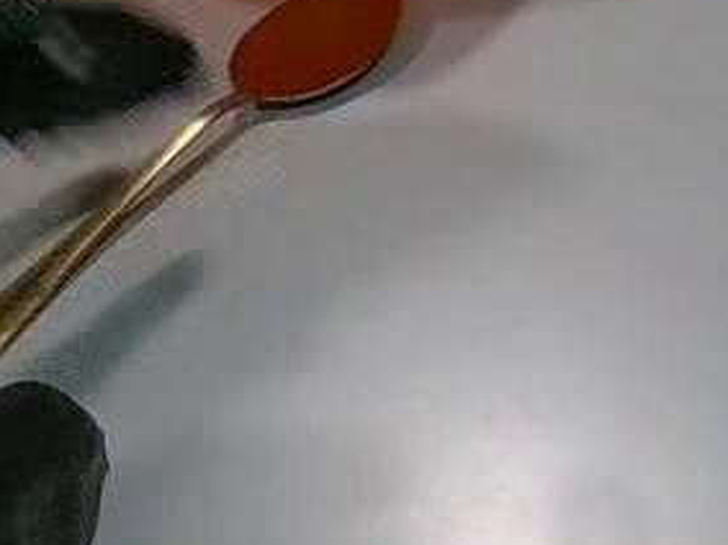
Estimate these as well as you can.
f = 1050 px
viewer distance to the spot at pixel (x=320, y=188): 0.262 meters
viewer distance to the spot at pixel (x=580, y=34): 0.301 meters
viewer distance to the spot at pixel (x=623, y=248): 0.234 meters
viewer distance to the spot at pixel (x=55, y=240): 0.258 meters
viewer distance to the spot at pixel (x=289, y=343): 0.224 meters
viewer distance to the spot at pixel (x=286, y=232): 0.251 meters
